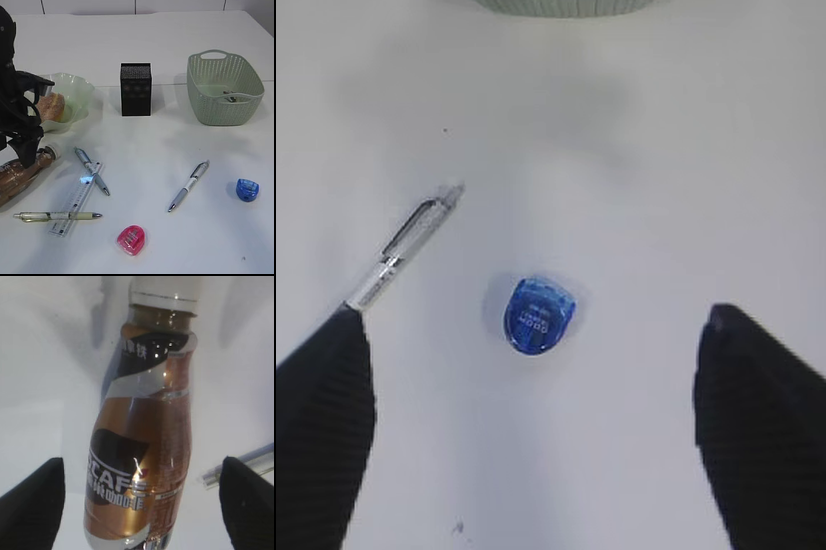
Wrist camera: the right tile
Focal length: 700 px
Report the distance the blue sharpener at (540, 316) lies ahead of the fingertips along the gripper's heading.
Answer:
Still 9 in.
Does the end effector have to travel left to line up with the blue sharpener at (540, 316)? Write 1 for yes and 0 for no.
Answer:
0
